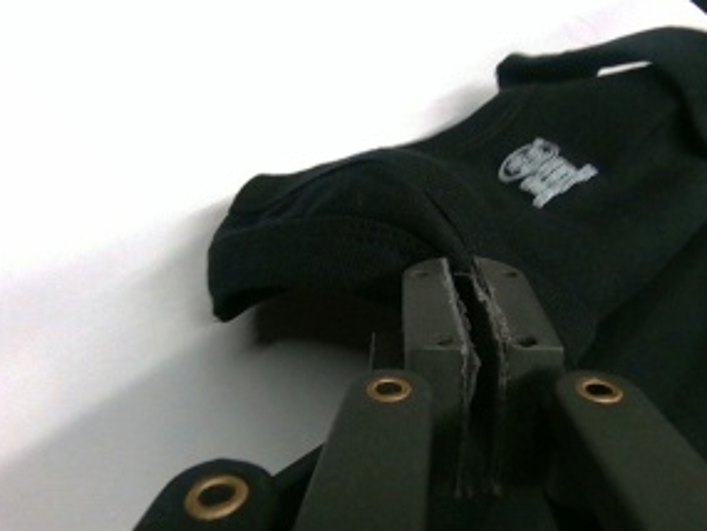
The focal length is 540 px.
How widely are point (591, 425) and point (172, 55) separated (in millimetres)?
226

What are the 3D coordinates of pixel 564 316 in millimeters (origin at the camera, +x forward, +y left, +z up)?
(129, -53, -13)

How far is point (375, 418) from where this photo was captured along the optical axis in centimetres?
6.5

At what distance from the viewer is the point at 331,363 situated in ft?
0.578

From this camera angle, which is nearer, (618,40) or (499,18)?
(618,40)

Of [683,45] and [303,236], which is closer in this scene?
[303,236]

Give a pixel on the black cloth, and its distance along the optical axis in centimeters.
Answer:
(633, 222), 15.8 centimeters

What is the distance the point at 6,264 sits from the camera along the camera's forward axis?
167 millimetres

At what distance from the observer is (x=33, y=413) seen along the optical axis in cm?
14.8

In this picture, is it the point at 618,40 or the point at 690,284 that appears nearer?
the point at 618,40

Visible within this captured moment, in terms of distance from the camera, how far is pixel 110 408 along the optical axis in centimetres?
15.4

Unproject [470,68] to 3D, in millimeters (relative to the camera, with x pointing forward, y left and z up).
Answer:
(291, -65, 109)

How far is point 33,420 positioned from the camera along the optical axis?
148 mm

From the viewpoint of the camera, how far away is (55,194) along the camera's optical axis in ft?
0.602

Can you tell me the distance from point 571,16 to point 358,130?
0.744 ft

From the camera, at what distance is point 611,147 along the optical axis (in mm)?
172

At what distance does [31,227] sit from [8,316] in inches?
1.20

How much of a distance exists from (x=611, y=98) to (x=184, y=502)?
0.599ft
